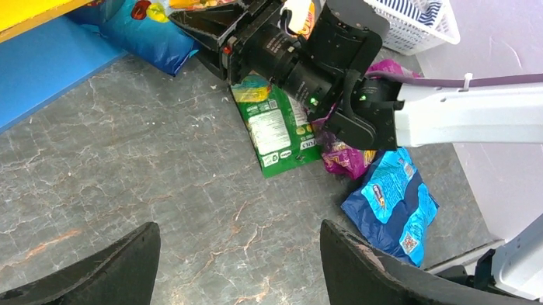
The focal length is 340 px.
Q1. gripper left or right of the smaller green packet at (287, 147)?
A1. left

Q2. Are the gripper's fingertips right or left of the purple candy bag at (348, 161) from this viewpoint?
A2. left

